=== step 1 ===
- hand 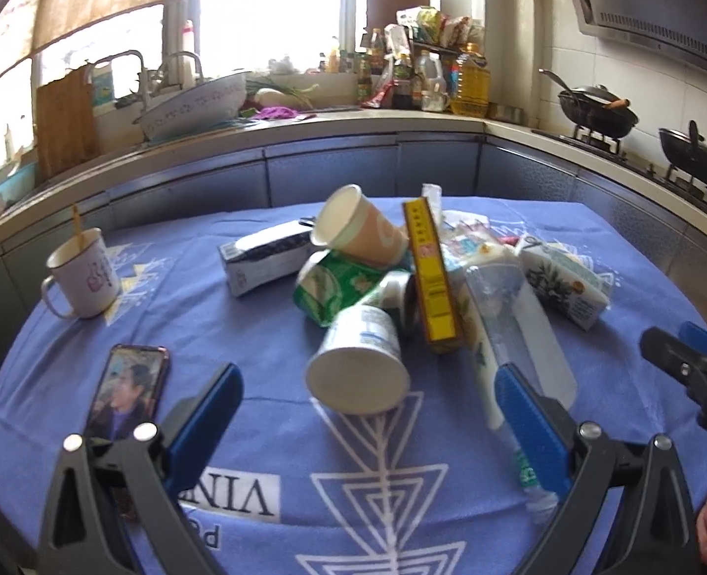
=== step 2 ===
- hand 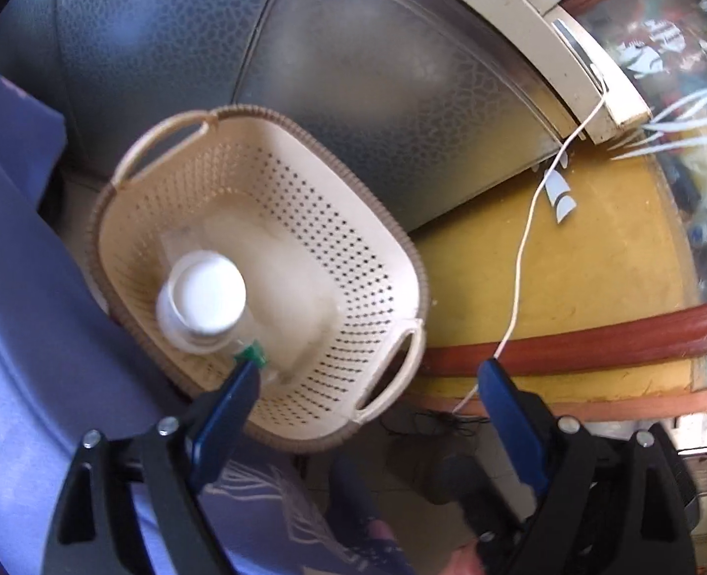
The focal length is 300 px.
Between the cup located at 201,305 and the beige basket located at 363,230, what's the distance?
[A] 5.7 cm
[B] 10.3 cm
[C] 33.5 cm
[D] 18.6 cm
[D] 18.6 cm
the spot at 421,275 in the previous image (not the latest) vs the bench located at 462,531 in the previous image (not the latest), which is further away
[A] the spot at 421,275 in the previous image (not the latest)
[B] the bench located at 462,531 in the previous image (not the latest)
[A] the spot at 421,275 in the previous image (not the latest)
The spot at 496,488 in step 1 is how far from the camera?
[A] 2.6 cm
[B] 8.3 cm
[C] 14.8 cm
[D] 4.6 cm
[C] 14.8 cm
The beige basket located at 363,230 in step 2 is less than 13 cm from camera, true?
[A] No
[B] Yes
[A] No
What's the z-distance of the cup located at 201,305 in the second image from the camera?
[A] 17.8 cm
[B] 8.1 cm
[A] 17.8 cm
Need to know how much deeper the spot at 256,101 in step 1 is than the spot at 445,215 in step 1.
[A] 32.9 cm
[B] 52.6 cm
[B] 52.6 cm
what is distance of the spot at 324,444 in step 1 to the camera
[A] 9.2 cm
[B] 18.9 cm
[B] 18.9 cm
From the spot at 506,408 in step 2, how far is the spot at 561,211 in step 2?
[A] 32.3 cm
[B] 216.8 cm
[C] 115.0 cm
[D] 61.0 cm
[A] 32.3 cm
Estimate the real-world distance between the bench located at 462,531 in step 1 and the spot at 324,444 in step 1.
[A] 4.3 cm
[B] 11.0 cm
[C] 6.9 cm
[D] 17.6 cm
[B] 11.0 cm
